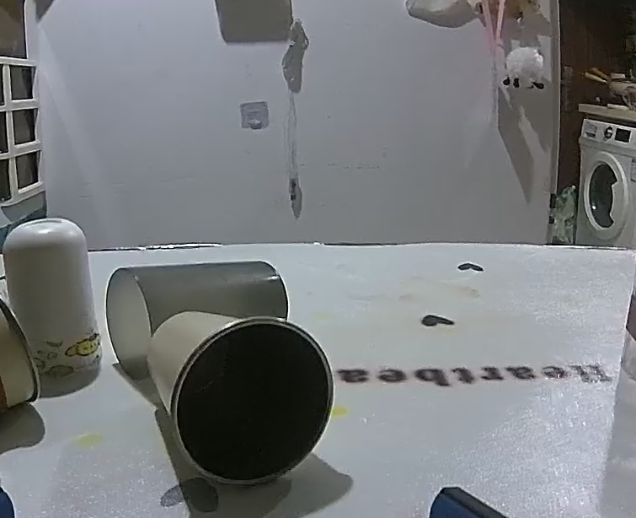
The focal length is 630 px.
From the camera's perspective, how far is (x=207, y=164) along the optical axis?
1315mm

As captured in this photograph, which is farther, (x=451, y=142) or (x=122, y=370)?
(x=451, y=142)

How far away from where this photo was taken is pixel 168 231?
1342mm

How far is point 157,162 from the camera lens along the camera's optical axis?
1.306m

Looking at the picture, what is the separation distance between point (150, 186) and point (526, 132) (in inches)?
32.75

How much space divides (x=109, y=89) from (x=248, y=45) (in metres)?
0.307

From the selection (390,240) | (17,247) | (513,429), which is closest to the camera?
(513,429)

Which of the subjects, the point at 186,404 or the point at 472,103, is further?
the point at 472,103

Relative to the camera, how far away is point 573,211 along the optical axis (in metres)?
3.283

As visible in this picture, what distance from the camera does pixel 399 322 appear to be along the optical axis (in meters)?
0.510

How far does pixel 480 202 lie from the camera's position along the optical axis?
4.468ft

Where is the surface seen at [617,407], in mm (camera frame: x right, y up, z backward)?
(202, -90, -376)

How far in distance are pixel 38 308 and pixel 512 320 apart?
1.245 feet

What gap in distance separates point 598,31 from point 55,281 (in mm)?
3625

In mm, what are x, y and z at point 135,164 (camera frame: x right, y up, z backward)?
(-385, 210, -1301)

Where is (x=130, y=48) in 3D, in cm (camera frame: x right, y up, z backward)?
(-37.7, 45.3, -123.5)

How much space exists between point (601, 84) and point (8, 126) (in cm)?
312.3

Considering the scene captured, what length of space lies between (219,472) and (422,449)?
0.380ft

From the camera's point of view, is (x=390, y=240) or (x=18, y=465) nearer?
(x=18, y=465)

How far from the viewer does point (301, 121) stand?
4.280 ft

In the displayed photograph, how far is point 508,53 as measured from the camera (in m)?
1.259

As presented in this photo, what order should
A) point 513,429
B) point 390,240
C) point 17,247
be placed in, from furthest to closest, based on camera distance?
point 390,240, point 17,247, point 513,429

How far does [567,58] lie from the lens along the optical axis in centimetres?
326.0
